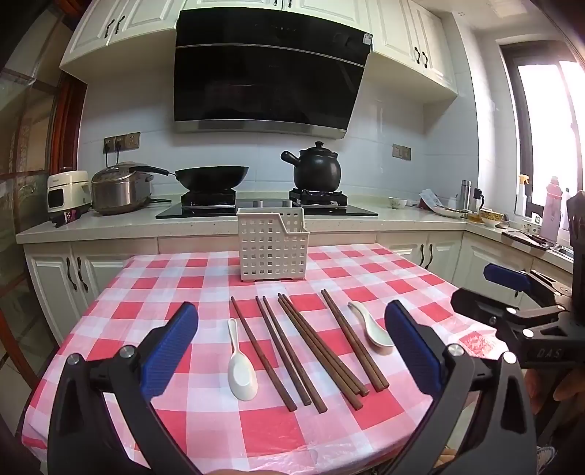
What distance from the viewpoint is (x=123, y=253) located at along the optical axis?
572 millimetres

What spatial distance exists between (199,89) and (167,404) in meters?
1.109

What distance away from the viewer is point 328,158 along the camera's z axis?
0.886m

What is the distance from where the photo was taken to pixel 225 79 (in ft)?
2.608

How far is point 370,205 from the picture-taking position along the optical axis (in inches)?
46.36

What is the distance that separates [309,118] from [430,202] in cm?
88.8

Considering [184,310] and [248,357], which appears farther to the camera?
[248,357]

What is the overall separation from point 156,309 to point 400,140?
1.619 metres

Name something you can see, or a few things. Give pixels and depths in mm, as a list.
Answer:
- thin brown wooden chopsticks (313,345): 282 mm

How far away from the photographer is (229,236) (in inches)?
25.11

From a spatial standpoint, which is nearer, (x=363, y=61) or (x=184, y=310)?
(x=184, y=310)

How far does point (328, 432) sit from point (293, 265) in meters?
0.348

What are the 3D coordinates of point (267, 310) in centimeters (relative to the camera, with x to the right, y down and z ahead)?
(-4.2, 12.0, 37.0)

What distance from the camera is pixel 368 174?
133.7 cm

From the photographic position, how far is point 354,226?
72.2 centimetres

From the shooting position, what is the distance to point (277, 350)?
0.910ft

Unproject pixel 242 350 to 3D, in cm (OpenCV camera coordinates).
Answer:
(-6.5, 14.7, 27.1)

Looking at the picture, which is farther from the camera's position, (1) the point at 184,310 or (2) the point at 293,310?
(2) the point at 293,310
